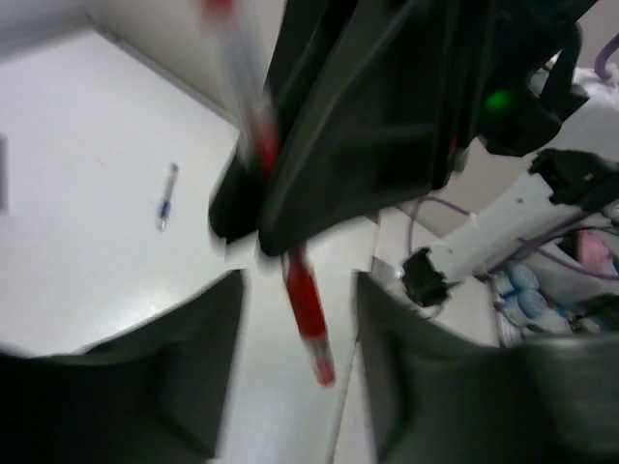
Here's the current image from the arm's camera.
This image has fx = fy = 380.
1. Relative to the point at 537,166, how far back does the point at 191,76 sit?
About 40.3 cm.
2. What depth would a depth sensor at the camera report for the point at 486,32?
About 12.8 cm.
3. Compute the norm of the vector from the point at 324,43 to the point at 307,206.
About 5.0 cm.
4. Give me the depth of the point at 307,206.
About 10.0 cm.
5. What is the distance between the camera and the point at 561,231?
About 80.9 cm.
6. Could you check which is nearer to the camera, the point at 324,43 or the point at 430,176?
The point at 324,43.
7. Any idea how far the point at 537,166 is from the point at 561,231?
About 46.1 cm.
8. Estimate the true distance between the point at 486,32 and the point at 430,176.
About 5.1 cm.
